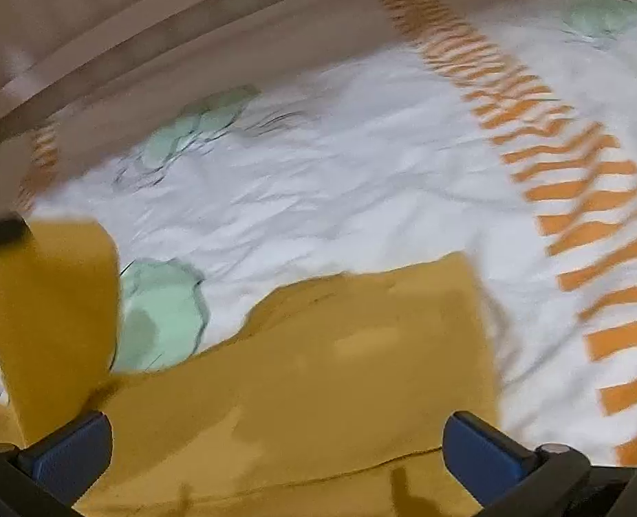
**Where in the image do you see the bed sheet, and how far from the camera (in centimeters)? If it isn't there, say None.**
(x=344, y=192), 42.5cm

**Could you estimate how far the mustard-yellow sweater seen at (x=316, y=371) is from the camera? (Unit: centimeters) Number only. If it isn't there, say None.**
28.2

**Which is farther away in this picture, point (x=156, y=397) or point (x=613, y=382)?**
point (x=156, y=397)

